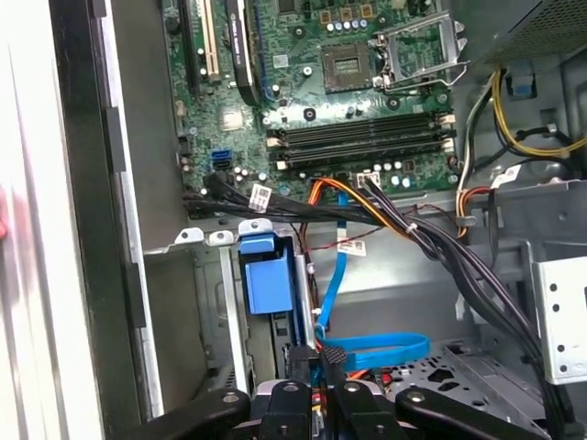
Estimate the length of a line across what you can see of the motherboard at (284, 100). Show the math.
Real size ≈ 24.7 cm
Edges: (174, 100), (450, 100)
Apparent size = 450 − 174 = 276 px
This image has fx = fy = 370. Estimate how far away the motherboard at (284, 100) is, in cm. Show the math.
Distance = focal length × real size / apparent size = 370 × 24.7 / 276 = 33.1 cm
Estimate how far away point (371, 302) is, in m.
0.341
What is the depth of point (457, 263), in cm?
23.7
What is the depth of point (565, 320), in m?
0.176
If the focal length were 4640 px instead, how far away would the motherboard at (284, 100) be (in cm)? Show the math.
Distance = focal length × real size / apparent size = 4640 × 24.7 / 276 = 415.2 cm
